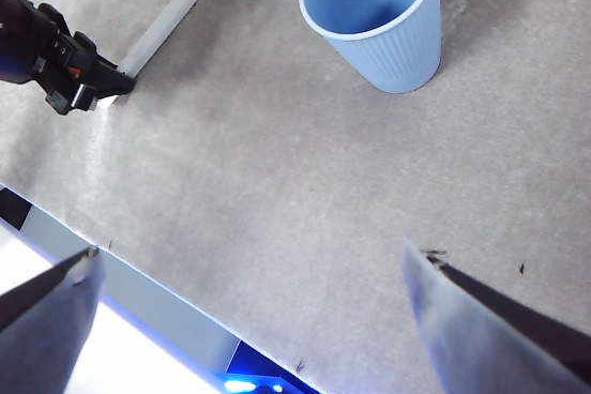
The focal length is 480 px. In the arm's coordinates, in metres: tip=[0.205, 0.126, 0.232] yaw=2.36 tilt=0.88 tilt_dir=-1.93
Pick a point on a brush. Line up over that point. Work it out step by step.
Brush: pixel (168, 17)
Where the gripper would land: (407, 327)
Offset right in the picture ≈ -0.204 m
Offset up in the picture ≈ 0.313 m
Picture right, in the arm's axes = (cos(yaw), sin(yaw)) = (cos(2.36), sin(2.36)) = (-0.710, 0.704)
Picture up, in the arm's axes = (-sin(yaw), cos(yaw)) = (-0.704, -0.710)
Move = offset right × picture right + offset up × picture up = -0.204 × (-0.710, 0.704) + 0.313 × (-0.704, -0.710) = (-0.076, -0.366) m
Goal = tip + move = (0.205, 0.126) + (-0.076, -0.366) = (0.129, -0.240) m
Length of the move = √((-0.076)² + (-0.366)²) = 0.374 m
Lined up before the move (within 0.02 m)? 0.374 ≥ 0.02, so no
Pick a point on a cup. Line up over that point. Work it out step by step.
Cup: pixel (398, 55)
Where the gripper would land: (407, 327)
Offset right in the picture ≈ 0.027 m
Offset up in the picture ≈ 0.150 m
Picture right, in the arm's axes = (cos(yaw), sin(yaw)) = (cos(2.36), sin(2.36)) = (-0.710, 0.704)
Picture up, in the arm's axes = (-sin(yaw), cos(yaw)) = (-0.704, -0.710)
Move = offset right × picture right + offset up × picture up = 0.027 × (-0.710, 0.704) + 0.150 × (-0.704, -0.710) = (-0.125, -0.087) m
Goal = tip + move = (0.205, 0.126) + (-0.125, -0.087) = (0.080, 0.039) m
Length of the move = √((-0.125)² + (-0.087)²) = 0.152 m
Lined up before the move (within 0.02 m)? 0.152 ≥ 0.02, so no
